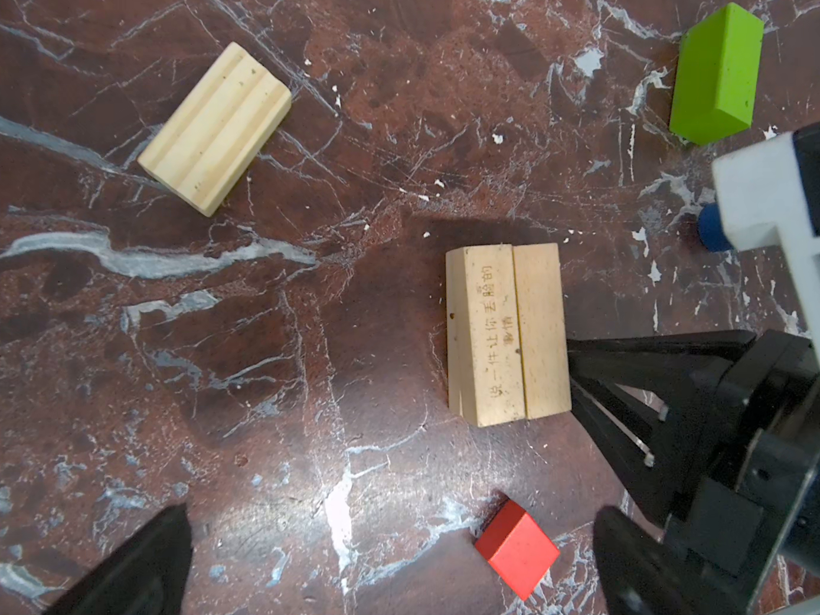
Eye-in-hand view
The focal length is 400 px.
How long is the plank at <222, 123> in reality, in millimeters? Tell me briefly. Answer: around 61 mm
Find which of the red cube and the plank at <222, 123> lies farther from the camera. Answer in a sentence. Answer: The red cube is further away.
